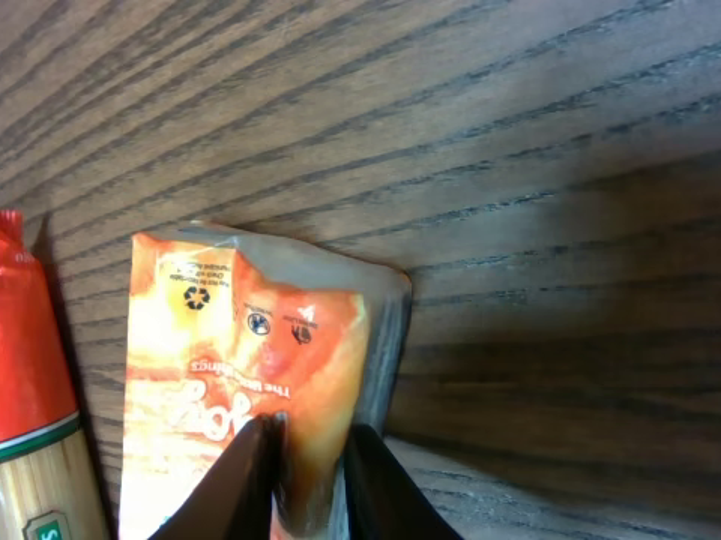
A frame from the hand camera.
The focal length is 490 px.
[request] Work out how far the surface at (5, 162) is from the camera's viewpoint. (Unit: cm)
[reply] 14.4 centimeters
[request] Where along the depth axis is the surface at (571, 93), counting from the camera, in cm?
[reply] 8.1 centimeters
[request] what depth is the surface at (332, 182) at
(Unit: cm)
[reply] 10.0 centimeters
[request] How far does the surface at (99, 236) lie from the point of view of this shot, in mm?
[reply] 131 millimeters
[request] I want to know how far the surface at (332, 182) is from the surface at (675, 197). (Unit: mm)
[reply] 58 millimeters
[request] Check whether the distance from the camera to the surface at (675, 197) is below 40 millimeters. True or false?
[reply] false
